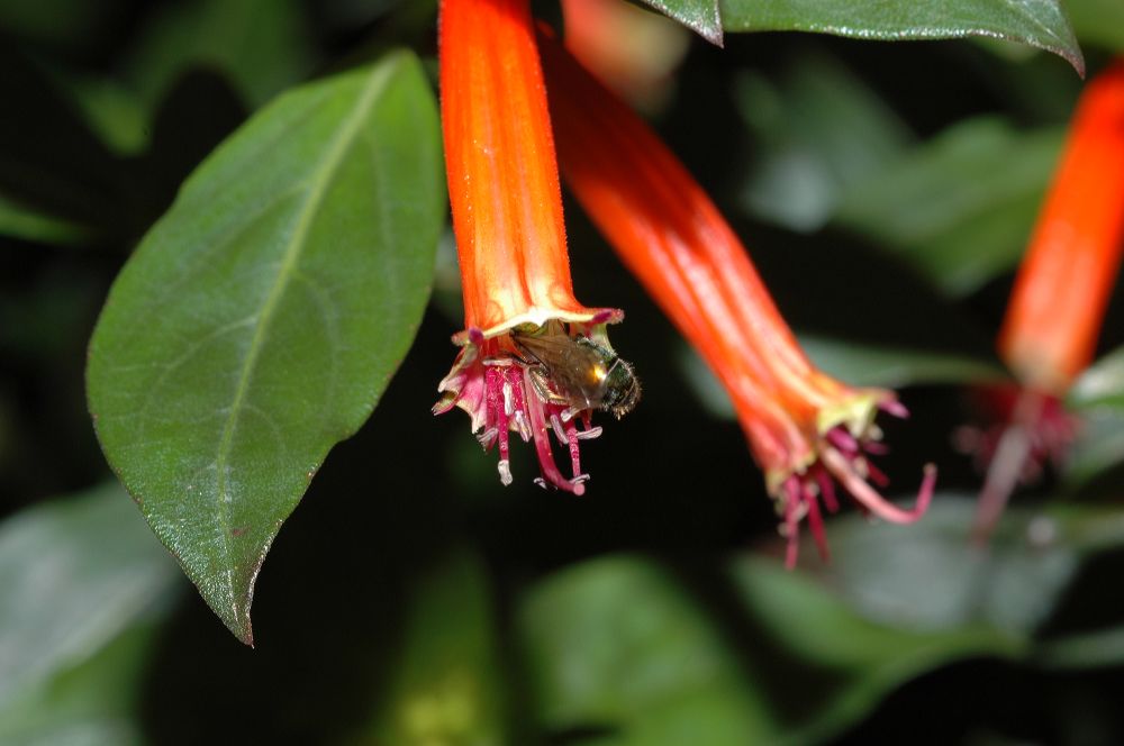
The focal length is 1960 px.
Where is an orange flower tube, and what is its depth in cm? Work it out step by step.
Position in the image: (719, 306)
Endpoints: (540, 41), (895, 521)
Size in the image = √((895 − 540)² + (521 − 41)²) = 597 px
True size ≈ 3.3 cm
Depth = focal length × true size / size in the image = 1960 × 3.3 / 597 = 10.8 cm
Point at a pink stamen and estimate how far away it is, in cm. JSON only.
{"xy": [545, 442], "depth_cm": 10.5}
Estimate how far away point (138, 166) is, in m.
0.12
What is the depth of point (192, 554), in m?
0.09
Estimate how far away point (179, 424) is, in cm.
9.7
